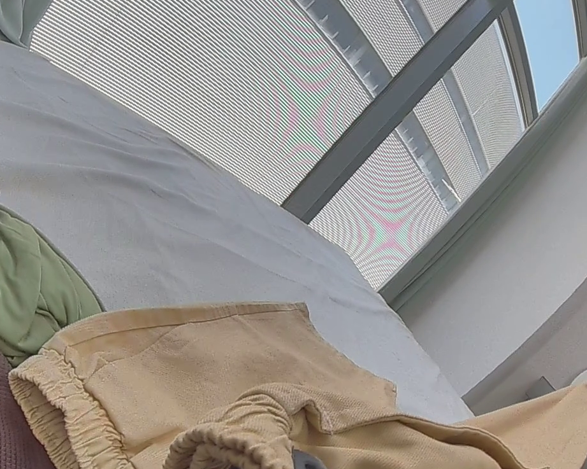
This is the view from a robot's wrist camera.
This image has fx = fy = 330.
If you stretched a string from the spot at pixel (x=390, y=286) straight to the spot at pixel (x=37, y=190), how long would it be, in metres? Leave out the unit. 2.13
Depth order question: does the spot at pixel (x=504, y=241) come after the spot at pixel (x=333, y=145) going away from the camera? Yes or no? Yes.
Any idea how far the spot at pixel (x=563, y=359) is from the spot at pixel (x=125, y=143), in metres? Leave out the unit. 2.92
